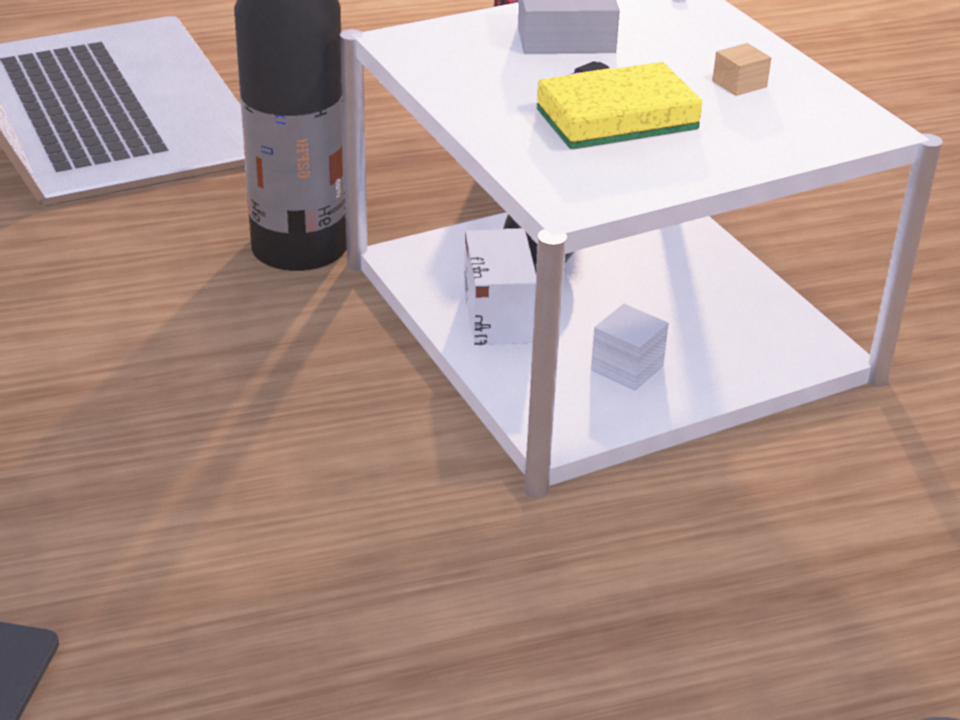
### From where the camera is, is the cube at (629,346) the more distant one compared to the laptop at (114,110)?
No

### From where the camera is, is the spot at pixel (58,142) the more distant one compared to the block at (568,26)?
Yes

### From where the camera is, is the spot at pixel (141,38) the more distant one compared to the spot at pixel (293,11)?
Yes

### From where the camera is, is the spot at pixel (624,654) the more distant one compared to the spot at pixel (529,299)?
No

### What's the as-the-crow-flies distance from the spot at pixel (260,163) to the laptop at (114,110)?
Just about 0.33 m.

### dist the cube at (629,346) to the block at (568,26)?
Around 0.26 m, point to point.

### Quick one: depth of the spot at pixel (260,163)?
The camera is 1.35 m from the spot at pixel (260,163).

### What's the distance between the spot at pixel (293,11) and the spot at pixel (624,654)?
That's roughly 0.58 m.

